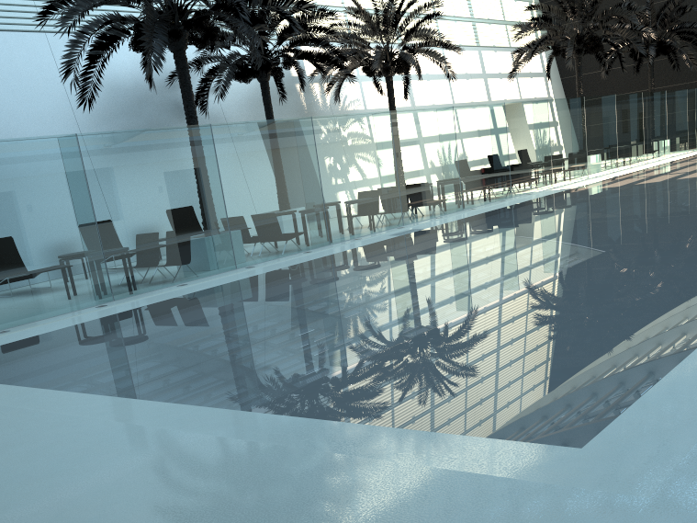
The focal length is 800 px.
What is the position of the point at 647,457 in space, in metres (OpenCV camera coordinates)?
(1.52, 0.98, 3.97)

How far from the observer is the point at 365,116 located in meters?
18.8

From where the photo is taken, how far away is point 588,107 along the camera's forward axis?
93.9 ft

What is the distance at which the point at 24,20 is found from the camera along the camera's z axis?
20511 millimetres

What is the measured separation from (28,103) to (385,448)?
17.8m

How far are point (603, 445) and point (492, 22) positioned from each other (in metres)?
36.9

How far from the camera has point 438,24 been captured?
35207 mm

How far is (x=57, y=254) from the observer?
12587 millimetres

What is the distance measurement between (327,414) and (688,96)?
3607cm

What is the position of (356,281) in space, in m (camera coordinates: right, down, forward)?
(0.12, 0.31, 11.89)

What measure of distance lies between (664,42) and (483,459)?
37.5m

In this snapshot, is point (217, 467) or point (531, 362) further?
point (531, 362)

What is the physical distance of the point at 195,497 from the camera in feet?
13.7

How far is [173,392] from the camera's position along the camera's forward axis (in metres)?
6.81

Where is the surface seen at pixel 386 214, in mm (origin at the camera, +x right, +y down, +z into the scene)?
(885, -1059, 19357)

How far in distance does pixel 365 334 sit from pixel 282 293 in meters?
3.85

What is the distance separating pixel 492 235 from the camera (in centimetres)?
1537

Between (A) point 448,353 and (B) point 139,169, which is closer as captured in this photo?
(A) point 448,353

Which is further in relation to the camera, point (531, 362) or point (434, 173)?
point (434, 173)

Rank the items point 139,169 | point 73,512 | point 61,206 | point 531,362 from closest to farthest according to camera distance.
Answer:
point 73,512 < point 531,362 < point 61,206 < point 139,169

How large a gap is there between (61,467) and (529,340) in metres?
3.92

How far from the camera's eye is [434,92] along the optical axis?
33784 mm

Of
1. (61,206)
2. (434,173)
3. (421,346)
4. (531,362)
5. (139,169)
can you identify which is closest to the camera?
(531,362)
